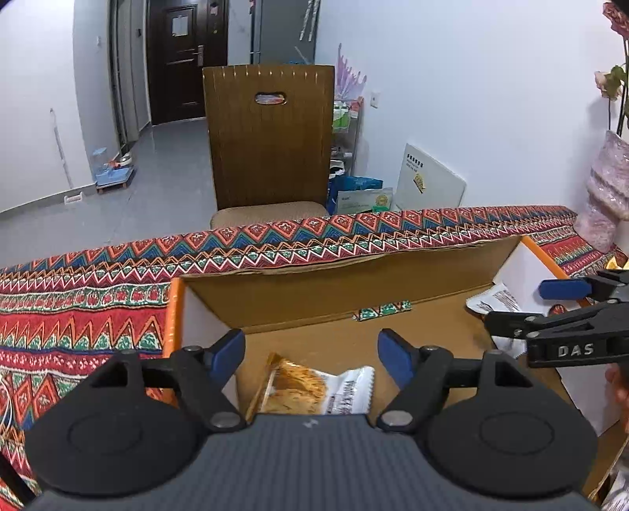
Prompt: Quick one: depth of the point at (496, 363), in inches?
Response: approximately 3.1 in

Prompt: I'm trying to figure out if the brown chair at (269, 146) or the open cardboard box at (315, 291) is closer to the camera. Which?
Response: the open cardboard box

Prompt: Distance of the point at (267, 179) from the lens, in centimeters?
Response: approximately 88.3 cm

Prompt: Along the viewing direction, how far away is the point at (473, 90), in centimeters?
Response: approximately 79.1 cm

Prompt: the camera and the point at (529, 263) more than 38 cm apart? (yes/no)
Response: no

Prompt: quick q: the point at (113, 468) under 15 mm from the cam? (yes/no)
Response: no

